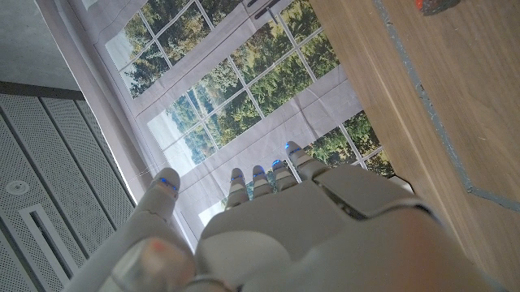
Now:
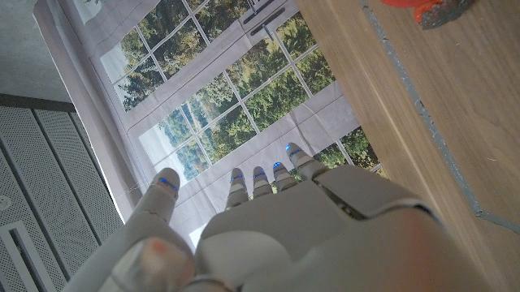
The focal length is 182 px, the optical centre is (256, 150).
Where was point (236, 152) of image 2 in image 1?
[241, 137]
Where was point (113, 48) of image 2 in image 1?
[117, 34]
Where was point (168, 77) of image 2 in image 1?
[173, 63]
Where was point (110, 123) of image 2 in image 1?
[118, 110]
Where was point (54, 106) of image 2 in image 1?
[60, 94]
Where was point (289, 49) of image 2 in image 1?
[294, 32]
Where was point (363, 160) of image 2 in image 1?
[365, 143]
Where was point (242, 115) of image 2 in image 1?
[247, 100]
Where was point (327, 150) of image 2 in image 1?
[330, 134]
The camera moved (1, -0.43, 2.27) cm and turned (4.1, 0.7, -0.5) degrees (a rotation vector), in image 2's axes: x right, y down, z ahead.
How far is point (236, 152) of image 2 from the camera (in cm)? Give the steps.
Match in image 1: (241, 137)
Lens distortion: small
Corrected for the turn = (241, 137) rotated by (-4.1, -0.7, 0.5) degrees = (239, 150)
Parallax in x = 239 - 236 = 3 px, too small to triangulate
Estimated depth ≈ 61.2 cm
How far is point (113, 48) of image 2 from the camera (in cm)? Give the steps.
Match in image 1: (117, 34)
Lens distortion: small, but non-square pixels can throw off triangulation
Estimated depth ≈ 69.3 cm
